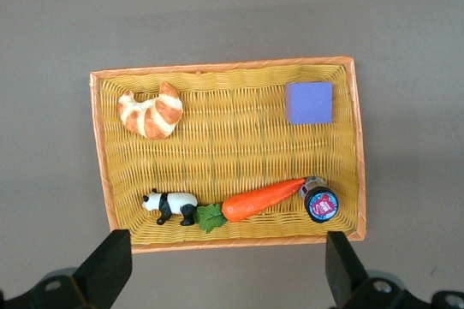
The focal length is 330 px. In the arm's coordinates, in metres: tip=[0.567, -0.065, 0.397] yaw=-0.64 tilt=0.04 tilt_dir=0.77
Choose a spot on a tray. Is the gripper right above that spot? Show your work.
Tray: at (234, 145)
Where the gripper would land: (242, 150)
Gap right in the image ≈ -0.014 m
Gap up in the image ≈ 0.010 m
Image right, in the arm's axes = (cos(yaw), sin(yaw)) = (cos(-0.64), sin(-0.64)) = (0.802, -0.597)
Image up, in the arm's axes = (-sin(yaw), cos(yaw)) = (0.597, 0.802)
Move = gap right × image right + gap up × image up = -0.014 × (0.802, -0.597) + 0.010 × (0.597, 0.802) = (-0.005, 0.016) m
New position = tip + move = (0.567, -0.065) + (-0.005, 0.016) = (0.562, -0.049) m
Length of the move = √((-0.005)² + 0.016²) = 0.017 m
Lined up (within 0.02 m)? 0.017 < 0.02, so yes
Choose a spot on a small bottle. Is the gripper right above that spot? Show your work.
Small bottle: at (321, 203)
Where the gripper would land: (242, 150)
Gap right in the image ≈ 0.114 m
Gap up in the image ≈ -0.068 m
Image right, in the arm's axes = (cos(yaw), sin(yaw)) = (cos(-0.64), sin(-0.64)) = (0.802, -0.597)
Image up, in the arm's axes = (-sin(yaw), cos(yaw)) = (0.597, 0.802)
Move = gap right × image right + gap up × image up = 0.114 × (0.802, -0.597) + (-0.068) × (0.597, 0.802) = (0.051, -0.123) m
New position = tip + move = (0.567, -0.065) + (0.051, -0.123) = (0.618, -0.188) m
Length of the move = √(0.051² + (-0.123)²) = 0.133 m
Lined up (within 0.02 m)? 0.133 ≥ 0.02, so no
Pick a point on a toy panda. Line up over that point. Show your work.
Toy panda: at (171, 203)
Where the gripper would land: (242, 150)
Gap right in the image ≈ -0.115 m
Gap up in the image ≈ -0.080 m
Image right, in the arm's axes = (cos(yaw), sin(yaw)) = (cos(-0.64), sin(-0.64)) = (0.802, -0.597)
Image up, in the arm's axes = (-sin(yaw), cos(yaw)) = (0.597, 0.802)
Move = gap right × image right + gap up × image up = -0.115 × (0.802, -0.597) + (-0.080) × (0.597, 0.802) = (-0.140, 0.004) m
New position = tip + move = (0.567, -0.065) + (-0.140, 0.004) = (0.427, -0.061) m
Length of the move = √((-0.140)² + 0.004²) = 0.140 m
Lined up before the move (within 0.02 m)? 0.140 ≥ 0.02, so no
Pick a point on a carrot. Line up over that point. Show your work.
Carrot: at (241, 206)
Where the gripper would land: (242, 150)
Gap right in the image ≈ -0.002 m
Gap up in the image ≈ -0.088 m
Image right, in the arm's axes = (cos(yaw), sin(yaw)) = (cos(-0.64), sin(-0.64)) = (0.802, -0.597)
Image up, in the arm's axes = (-sin(yaw), cos(yaw)) = (0.597, 0.802)
Move = gap right × image right + gap up × image up = -0.002 × (0.802, -0.597) + (-0.088) × (0.597, 0.802) = (-0.054, -0.069) m
New position = tip + move = (0.567, -0.065) + (-0.054, -0.069) = (0.513, -0.134) m
Length of the move = √((-0.054)² + (-0.069)²) = 0.088 m
Lined up before the move (within 0.02 m)? 0.088 ≥ 0.02, so no
